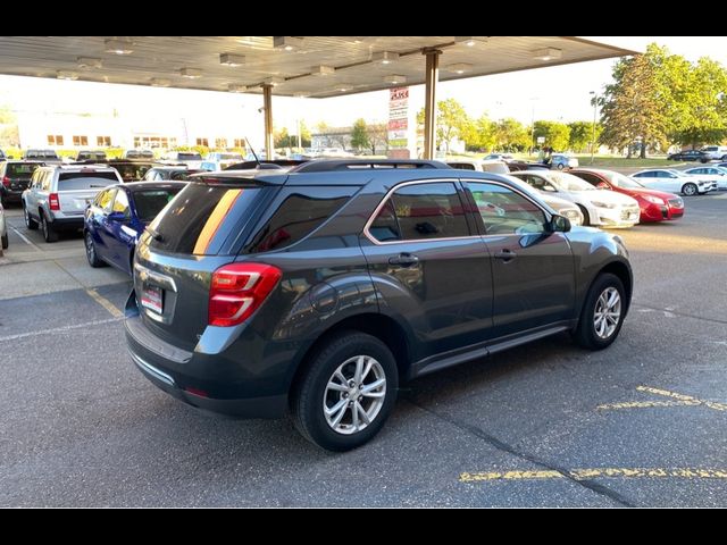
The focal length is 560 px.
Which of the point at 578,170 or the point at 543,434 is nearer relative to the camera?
the point at 543,434

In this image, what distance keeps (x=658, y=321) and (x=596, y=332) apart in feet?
5.16

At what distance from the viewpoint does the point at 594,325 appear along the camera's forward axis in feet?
16.9

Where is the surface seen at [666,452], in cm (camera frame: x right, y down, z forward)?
(190, 113, 348)

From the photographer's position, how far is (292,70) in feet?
71.8

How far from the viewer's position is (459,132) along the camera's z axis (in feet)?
235

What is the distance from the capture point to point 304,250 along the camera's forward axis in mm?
3293

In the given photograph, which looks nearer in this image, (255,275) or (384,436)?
(255,275)

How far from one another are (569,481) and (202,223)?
8.73 feet

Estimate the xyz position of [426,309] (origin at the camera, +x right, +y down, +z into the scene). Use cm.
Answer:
(43, 25, 378)

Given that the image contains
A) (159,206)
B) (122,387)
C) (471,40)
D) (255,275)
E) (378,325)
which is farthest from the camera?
(471,40)

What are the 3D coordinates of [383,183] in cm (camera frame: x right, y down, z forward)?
(14, -61, 378)

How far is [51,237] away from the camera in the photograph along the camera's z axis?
39.0 feet

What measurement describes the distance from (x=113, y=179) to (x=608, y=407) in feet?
35.5

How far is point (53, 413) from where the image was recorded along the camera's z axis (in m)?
4.06

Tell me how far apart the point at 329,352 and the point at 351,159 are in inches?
58.2

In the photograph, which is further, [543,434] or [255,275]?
[543,434]

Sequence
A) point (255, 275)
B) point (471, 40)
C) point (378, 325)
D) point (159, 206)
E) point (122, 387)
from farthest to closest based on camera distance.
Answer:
point (471, 40)
point (159, 206)
point (122, 387)
point (378, 325)
point (255, 275)

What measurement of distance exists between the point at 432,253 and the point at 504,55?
16.2 m

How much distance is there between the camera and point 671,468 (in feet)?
10.8

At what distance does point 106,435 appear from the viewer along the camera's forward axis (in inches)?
147

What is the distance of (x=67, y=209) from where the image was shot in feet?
37.6

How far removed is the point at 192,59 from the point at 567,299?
1797cm
